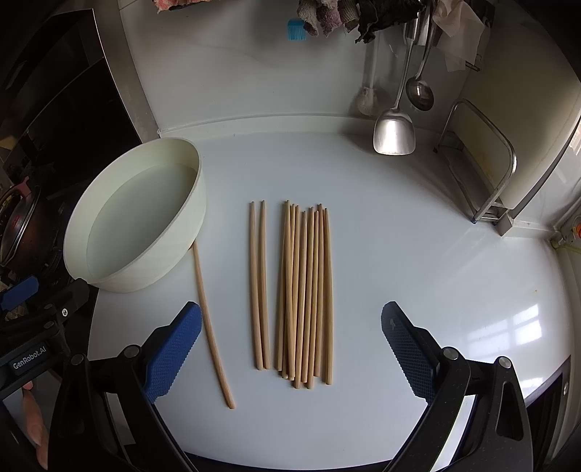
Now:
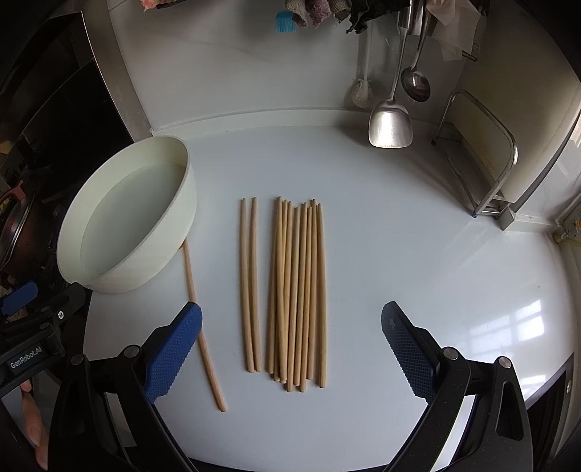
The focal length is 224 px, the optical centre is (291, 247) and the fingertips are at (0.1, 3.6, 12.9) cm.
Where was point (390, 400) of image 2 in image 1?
[391, 399]
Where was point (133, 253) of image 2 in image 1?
[144, 253]
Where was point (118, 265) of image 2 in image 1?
[129, 264]
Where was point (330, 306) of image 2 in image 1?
[336, 307]
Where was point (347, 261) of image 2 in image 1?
[352, 264]
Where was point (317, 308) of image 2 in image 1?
[324, 308]
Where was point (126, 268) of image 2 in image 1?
[136, 268]
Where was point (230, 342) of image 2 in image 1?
[239, 341]
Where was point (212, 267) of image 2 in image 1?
[222, 267]
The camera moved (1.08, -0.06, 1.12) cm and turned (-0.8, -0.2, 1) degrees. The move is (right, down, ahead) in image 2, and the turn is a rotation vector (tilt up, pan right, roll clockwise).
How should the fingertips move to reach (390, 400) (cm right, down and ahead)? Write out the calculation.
Match in image 1: (391, 399)
Lens distortion: too large to triangulate
Depth ≈ 18.6 cm
Right of the camera ≈ 10.9 cm
Down from the camera ≈ 16.9 cm
Offset = (right, down, depth) − fingertips = (10.9, 16.9, 18.6) − (0.1, 3.6, 12.9) = (10.8, 13.3, 5.7) cm
Would closing now pinch that exact spot? no
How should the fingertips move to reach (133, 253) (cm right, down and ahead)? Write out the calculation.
Match in image 1: (144, 253)
Lens distortion: too large to triangulate
Depth ≈ 19.6 cm
Right of the camera ≈ -17.0 cm
Down from the camera ≈ 0.6 cm
Offset = (right, down, depth) − fingertips = (-17.0, 0.6, 19.6) − (0.1, 3.6, 12.9) = (-17.1, -3.0, 6.7) cm
Would closing now pinch that exact spot? no
